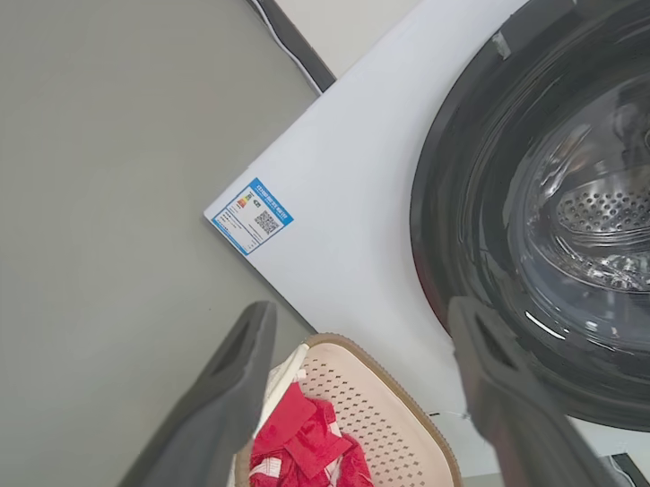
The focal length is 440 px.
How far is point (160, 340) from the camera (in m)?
0.48
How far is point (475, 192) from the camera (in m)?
0.45
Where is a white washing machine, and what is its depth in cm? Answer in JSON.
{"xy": [622, 151], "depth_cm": 42.4}
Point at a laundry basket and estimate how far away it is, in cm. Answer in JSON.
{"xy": [411, 460], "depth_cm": 55.9}
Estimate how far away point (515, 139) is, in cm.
41.3
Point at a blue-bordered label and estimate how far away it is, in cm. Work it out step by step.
Pixel: (251, 218)
Opposite edges: (234, 199), (270, 238)
Size in the image = √((270 − 234)² + (238 − 199)²) = 53 px
Real size ≈ 6.8 cm
Depth = focal length × real size ÷ size in the image = 440 × 6.8 ÷ 53 = 56.5 cm
